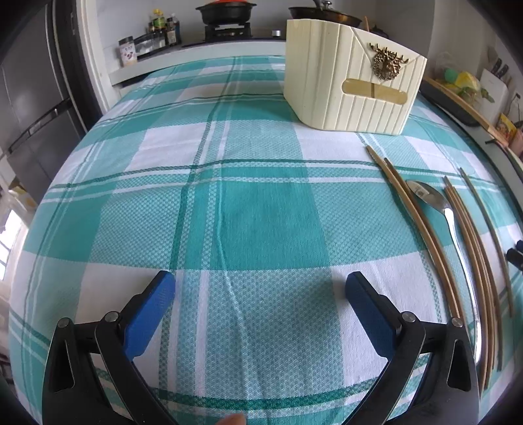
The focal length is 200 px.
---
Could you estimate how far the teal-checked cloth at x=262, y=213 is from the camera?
around 13.9 cm
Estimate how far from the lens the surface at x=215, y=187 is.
around 15.3 cm
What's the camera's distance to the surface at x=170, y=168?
around 16.9 cm
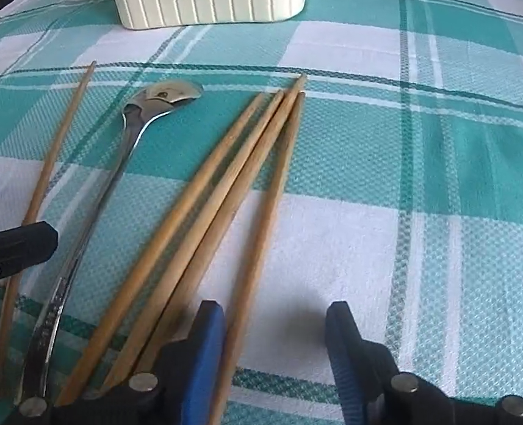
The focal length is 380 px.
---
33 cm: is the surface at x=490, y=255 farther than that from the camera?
no
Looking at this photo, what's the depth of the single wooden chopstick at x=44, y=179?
around 18.1 cm
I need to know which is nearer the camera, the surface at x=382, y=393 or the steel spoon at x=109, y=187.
the surface at x=382, y=393
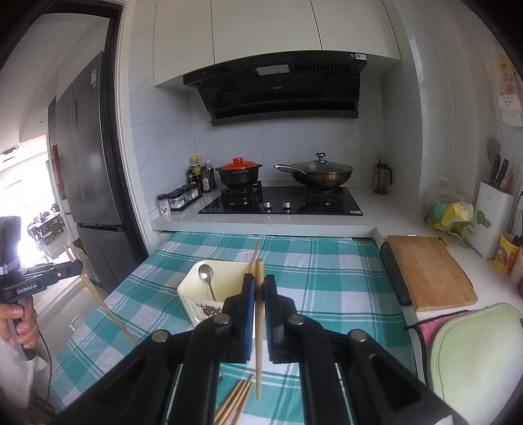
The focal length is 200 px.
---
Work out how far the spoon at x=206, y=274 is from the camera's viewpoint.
around 46.3 cm
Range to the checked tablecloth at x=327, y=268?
around 58.3 cm
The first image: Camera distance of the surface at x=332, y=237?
around 12.8 cm
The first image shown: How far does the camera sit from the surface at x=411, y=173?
around 17.0 cm
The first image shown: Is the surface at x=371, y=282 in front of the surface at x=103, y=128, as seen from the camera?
yes
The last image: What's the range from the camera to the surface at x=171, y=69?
around 74.7 cm
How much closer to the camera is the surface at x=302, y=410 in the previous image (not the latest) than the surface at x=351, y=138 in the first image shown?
9.2 cm
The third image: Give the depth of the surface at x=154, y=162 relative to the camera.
around 92.6 cm
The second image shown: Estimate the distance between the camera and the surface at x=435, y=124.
around 18.2 cm
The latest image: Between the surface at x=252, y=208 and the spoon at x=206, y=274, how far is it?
around 53.2 cm
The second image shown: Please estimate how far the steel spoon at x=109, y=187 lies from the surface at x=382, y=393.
around 14.9 cm
